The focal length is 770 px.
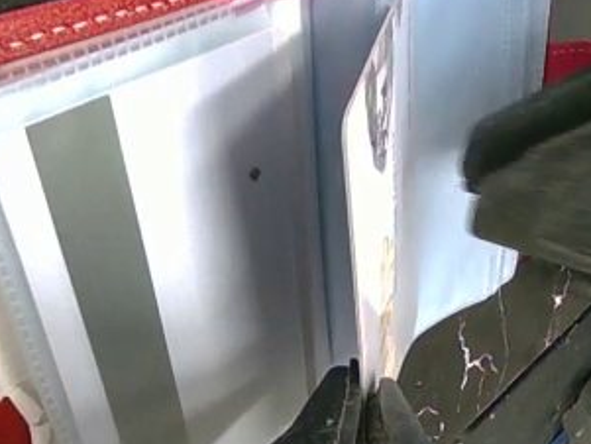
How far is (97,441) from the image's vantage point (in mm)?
127

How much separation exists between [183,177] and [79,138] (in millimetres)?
19

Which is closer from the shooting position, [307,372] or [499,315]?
[307,372]

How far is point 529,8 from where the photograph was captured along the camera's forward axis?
0.17 meters

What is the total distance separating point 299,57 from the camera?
134 mm

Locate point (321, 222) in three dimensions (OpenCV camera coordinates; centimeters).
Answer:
(0.5, 0.0, 15.1)

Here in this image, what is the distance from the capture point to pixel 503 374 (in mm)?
262

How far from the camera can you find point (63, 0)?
107 millimetres

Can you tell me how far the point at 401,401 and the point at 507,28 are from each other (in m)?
0.09

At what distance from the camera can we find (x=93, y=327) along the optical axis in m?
0.12

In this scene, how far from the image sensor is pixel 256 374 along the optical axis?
0.15m

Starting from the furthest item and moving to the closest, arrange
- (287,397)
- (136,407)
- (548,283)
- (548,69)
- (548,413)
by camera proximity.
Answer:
(548,413) → (548,283) → (548,69) → (287,397) → (136,407)

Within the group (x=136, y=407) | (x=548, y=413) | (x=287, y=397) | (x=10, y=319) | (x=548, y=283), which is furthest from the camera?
(x=548, y=413)

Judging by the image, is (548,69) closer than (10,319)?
No

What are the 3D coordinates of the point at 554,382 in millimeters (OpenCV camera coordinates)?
(107, 66, 306)

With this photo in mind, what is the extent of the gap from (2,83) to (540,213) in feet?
0.29

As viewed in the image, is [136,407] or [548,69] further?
[548,69]

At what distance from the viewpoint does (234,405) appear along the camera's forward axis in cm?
14.8

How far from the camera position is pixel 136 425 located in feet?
0.43

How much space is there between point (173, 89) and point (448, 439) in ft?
0.57

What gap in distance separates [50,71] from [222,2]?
0.03 m

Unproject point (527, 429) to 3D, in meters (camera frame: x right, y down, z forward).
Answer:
(0.094, 0.084, 0.301)
